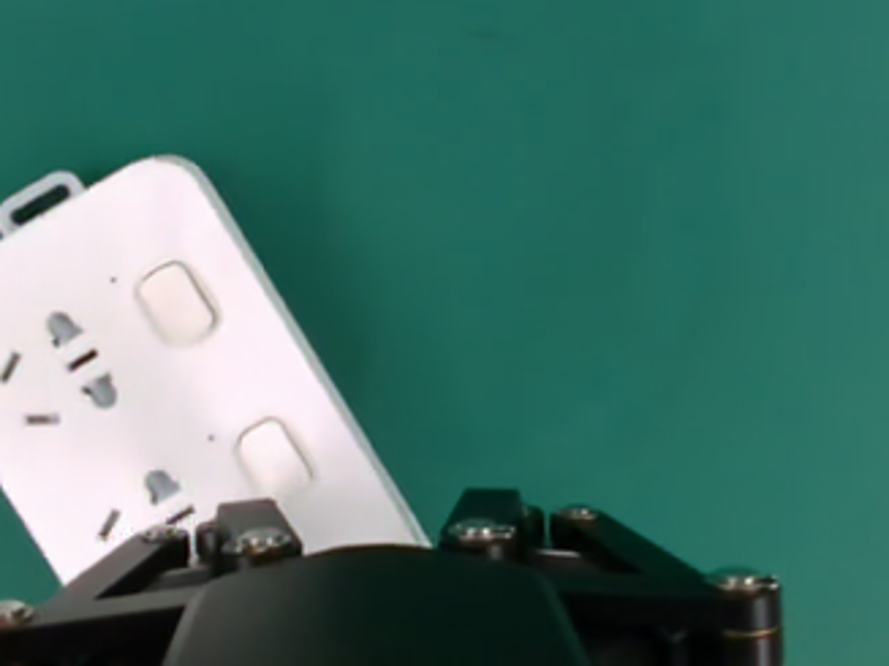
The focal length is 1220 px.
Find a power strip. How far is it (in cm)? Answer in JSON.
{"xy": [110, 341], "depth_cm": 27.7}
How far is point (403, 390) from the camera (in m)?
0.311
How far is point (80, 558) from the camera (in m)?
0.281
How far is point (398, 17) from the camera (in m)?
0.306
